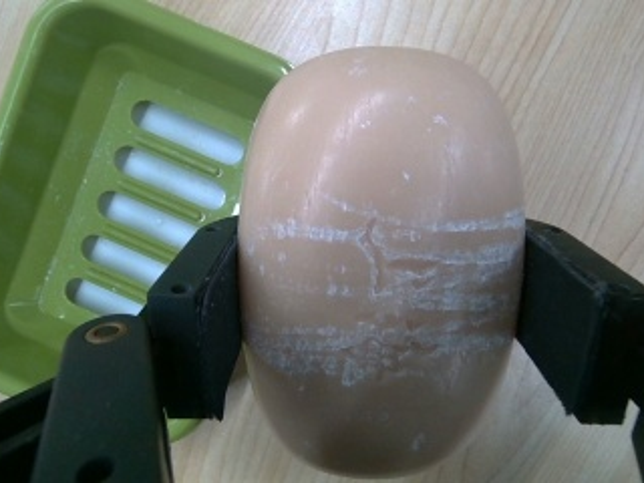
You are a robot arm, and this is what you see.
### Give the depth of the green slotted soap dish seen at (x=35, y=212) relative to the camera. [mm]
approximately 152 mm

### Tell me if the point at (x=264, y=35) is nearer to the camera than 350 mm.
yes

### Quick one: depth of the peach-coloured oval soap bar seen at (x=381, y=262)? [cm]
approximately 7.0 cm

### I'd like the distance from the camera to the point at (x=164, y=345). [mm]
approximately 68 mm

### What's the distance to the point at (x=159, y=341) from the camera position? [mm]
approximately 68 mm

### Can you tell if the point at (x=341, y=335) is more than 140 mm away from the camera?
no

